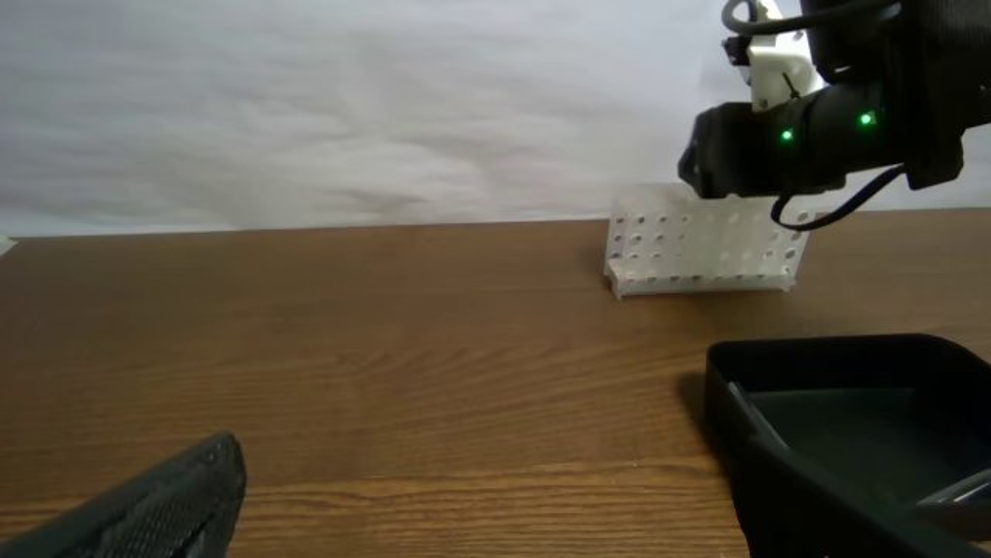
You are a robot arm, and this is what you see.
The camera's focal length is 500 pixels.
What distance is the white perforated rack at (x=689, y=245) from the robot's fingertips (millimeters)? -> 422 mm
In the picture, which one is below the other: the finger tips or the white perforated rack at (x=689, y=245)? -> the finger tips
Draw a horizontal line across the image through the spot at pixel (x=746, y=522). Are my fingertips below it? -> no
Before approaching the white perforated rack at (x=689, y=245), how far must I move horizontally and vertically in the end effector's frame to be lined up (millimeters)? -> 180 mm to the right; 103 mm down
